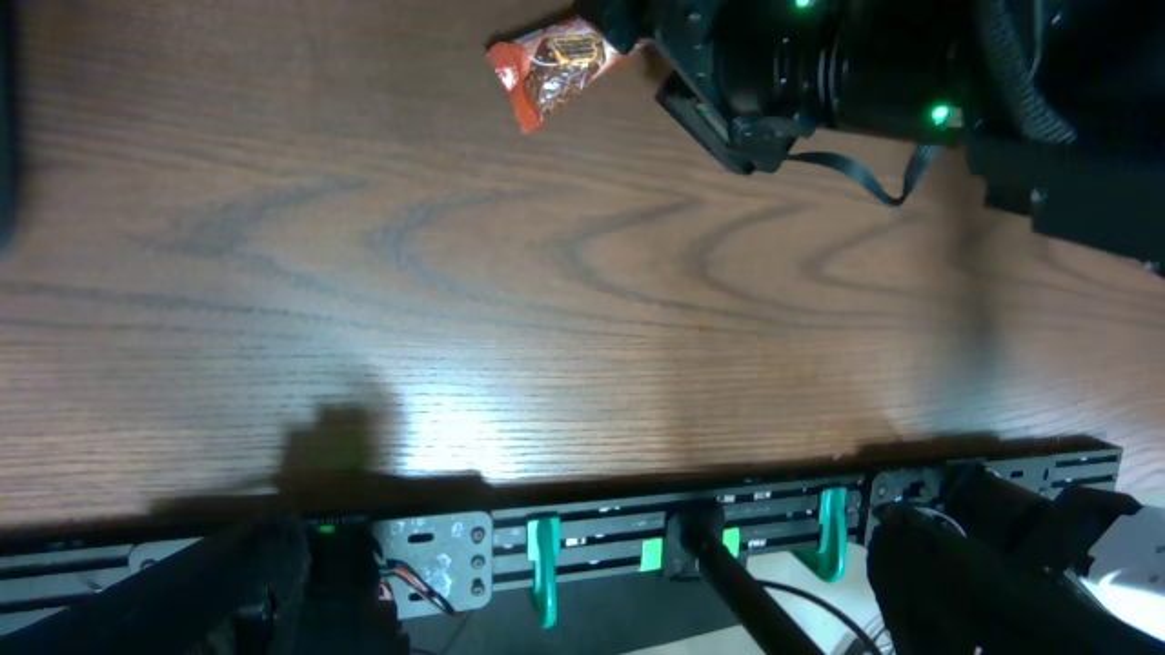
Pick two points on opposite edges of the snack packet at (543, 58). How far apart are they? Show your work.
Physical size ~ 4.4 cm
Opposite edges: (525, 35), (574, 96)
Size in pixels = sqrt((574 - 525)**2 + (96 - 35)**2) = 78 px
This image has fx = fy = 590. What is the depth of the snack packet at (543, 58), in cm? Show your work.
Distance = focal length * physical size / size in pixels = 590 * 4.4 / 78 = 33.3 cm
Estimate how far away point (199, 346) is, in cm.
33.9
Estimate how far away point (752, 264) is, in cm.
43.0
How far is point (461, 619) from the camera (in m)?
0.403
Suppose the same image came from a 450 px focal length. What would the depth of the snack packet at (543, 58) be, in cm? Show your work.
Distance = focal length * physical size / size in pixels = 450 * 4.4 / 78 = 25.4 cm
